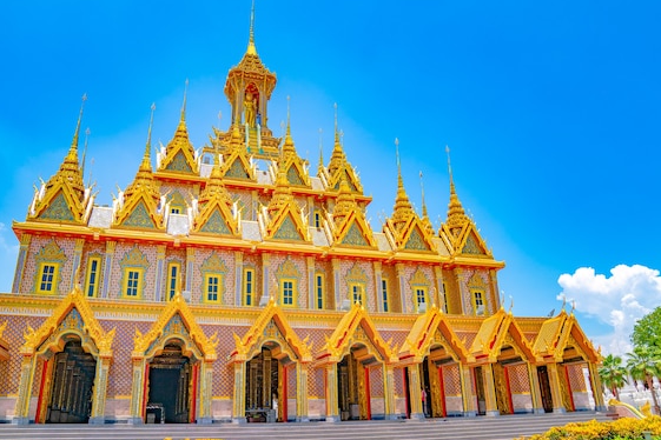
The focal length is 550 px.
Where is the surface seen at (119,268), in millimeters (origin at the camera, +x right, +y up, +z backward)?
(-9760, -2264, -25058)

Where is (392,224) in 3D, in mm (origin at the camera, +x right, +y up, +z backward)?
(3606, -239, -31699)

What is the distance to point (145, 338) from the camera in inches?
785

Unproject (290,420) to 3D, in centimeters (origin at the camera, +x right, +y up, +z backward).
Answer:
(-157, -787, -2147)

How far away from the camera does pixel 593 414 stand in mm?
23287

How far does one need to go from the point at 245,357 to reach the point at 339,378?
22.8 feet

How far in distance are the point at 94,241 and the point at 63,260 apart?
1.60m

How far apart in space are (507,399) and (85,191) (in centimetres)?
2334

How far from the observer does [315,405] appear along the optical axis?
22191mm

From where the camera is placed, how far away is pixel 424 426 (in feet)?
64.3

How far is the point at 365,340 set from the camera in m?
22.4

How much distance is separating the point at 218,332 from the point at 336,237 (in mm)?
8791

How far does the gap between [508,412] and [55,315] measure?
19.8 meters

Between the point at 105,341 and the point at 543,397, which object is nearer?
the point at 105,341

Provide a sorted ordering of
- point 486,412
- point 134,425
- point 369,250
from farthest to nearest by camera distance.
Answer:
1. point 369,250
2. point 486,412
3. point 134,425

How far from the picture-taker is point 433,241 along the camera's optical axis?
3079cm

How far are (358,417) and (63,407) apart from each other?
515 inches

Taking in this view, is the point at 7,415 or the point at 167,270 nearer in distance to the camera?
the point at 7,415

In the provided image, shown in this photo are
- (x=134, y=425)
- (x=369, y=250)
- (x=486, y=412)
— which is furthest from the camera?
(x=369, y=250)

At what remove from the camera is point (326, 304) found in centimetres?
2746

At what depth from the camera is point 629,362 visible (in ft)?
150

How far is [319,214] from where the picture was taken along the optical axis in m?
34.9
